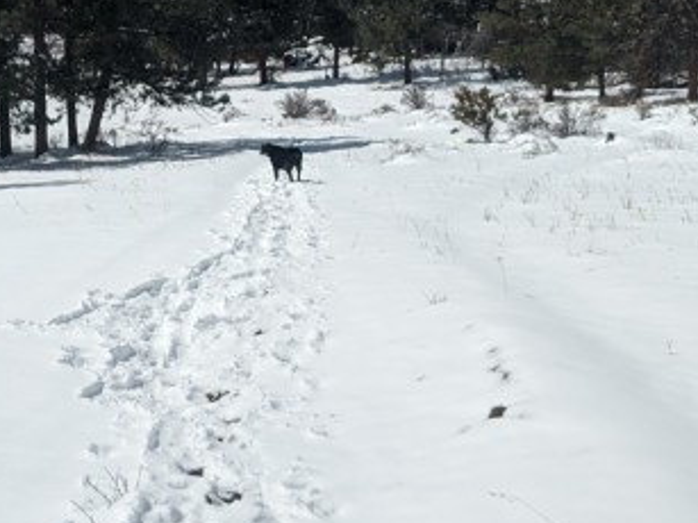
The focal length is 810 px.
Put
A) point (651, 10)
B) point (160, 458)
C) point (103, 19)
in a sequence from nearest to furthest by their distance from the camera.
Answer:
point (160, 458) < point (103, 19) < point (651, 10)

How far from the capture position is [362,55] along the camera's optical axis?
53853mm

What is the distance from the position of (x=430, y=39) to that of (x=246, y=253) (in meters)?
45.0

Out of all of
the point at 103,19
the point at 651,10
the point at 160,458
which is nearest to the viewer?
the point at 160,458

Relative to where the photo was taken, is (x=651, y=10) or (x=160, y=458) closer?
(x=160, y=458)

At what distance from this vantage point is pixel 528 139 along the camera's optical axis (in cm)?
2523

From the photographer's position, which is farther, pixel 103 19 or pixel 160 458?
pixel 103 19

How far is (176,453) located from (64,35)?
2425 centimetres

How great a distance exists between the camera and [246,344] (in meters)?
7.34

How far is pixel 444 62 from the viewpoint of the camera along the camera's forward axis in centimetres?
5707

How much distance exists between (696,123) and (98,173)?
18.1 m

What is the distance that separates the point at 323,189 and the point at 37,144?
1467 cm

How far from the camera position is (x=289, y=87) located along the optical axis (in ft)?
180

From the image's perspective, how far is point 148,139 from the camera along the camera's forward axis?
3342cm

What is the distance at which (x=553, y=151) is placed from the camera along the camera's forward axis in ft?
79.1

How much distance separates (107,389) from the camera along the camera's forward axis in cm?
620

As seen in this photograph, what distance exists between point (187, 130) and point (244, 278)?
3092cm

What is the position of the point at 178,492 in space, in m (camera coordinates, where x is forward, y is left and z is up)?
(4.78, 0.99, -1.31)

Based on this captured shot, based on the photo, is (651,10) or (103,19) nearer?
(103,19)

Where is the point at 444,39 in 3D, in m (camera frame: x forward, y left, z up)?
(53.12, -6.13, 14.47)

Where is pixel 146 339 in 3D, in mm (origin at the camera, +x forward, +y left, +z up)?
(7286, 1832, -709)

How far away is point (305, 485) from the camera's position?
4.99 m

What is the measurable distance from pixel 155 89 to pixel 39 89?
4300mm
